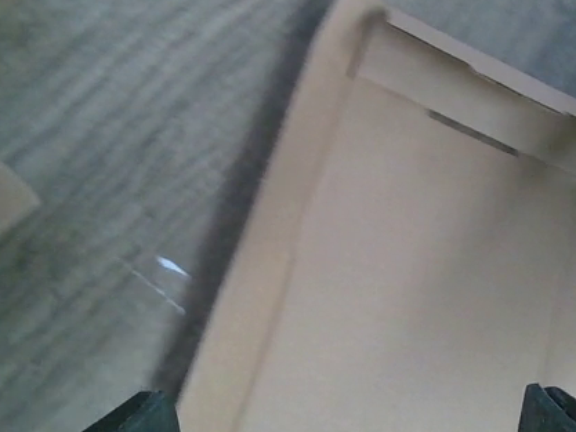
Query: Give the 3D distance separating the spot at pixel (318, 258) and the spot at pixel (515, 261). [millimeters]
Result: 97 millimeters.
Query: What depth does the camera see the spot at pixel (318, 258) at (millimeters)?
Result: 232 millimeters.
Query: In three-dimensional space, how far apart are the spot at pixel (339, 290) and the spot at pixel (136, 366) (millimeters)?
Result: 85 millimeters.
